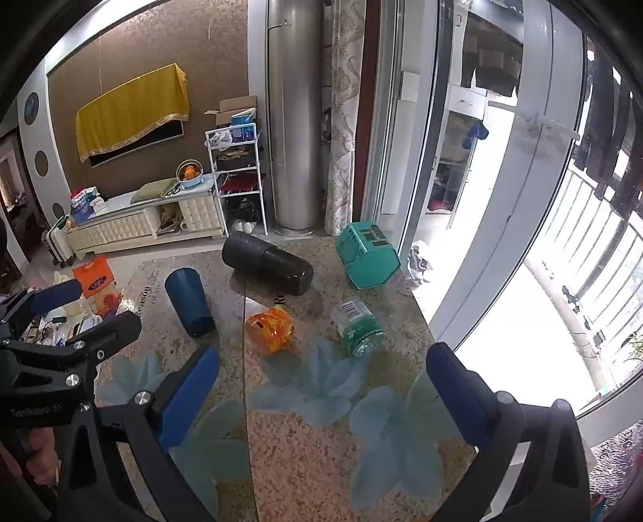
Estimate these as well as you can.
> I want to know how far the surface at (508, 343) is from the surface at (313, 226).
63.3 inches
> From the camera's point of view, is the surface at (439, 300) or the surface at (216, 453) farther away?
The surface at (439, 300)
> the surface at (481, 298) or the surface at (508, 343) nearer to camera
The surface at (481, 298)
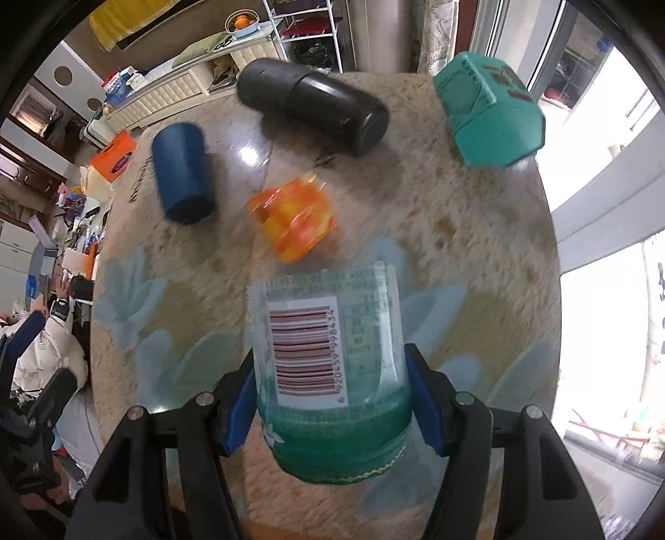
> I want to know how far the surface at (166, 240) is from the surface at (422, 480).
17.0 inches
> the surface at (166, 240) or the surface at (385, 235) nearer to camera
The surface at (385, 235)
